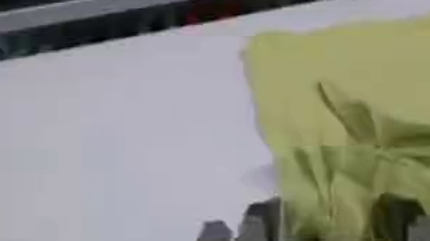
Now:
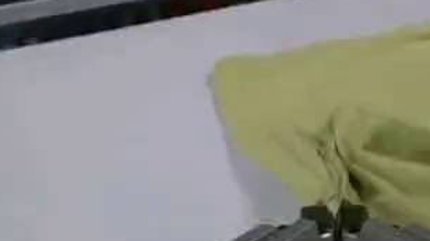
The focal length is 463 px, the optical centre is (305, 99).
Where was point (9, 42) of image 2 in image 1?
[22, 48]
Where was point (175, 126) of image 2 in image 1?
[180, 162]
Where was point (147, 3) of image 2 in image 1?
[164, 9]
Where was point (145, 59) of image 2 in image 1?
[152, 74]
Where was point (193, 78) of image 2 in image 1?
[205, 99]
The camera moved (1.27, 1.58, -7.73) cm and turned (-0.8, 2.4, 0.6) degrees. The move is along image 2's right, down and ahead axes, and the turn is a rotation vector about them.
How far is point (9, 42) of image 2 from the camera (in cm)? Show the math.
Match in image 1: (22, 48)
Lens distortion: small
Without the rotation = (22, 48) rotated by (0.8, -2.4, -0.6) degrees = (-6, 43)
Shift in x = -6 - 9 = -15 px
Pixels from centre = -6 - 305 = -311 px
Depth = (focal length * move right - pixels from centre * move ahead) / shift = (463 * 1.27 - (-311) * (-7.73)) / (-15) = (588.01 - 2404.03) / (-15) = -1816.02 / (-15) = 121.1 cm
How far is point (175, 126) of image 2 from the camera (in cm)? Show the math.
Match in image 1: (180, 162)
Lens distortion: small
Without the rotation = (180, 162) rotated by (0.8, -2.4, -0.6) degrees = (160, 158)
Shift in y = 158 - 126 = 32 px
Pixels from centre = 158 - 99 = 59 px
Depth = (focal length * move down - pixels from centre * move ahead) / shift = (463 * 1.58 - 59 * (-7.73)) / 32 = (731.54 - (-456.07)) / 32 = 1187.61 / 32 = 37.1 cm
